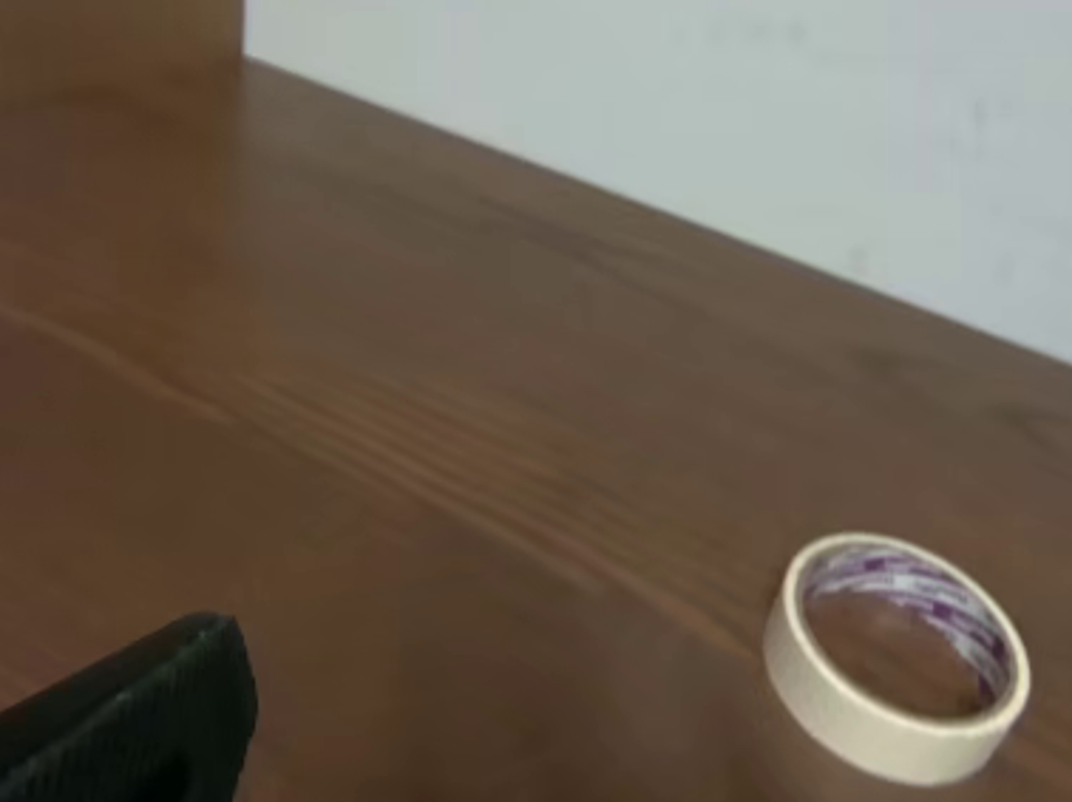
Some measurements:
the white tape roll span across (cm) ... 8.4
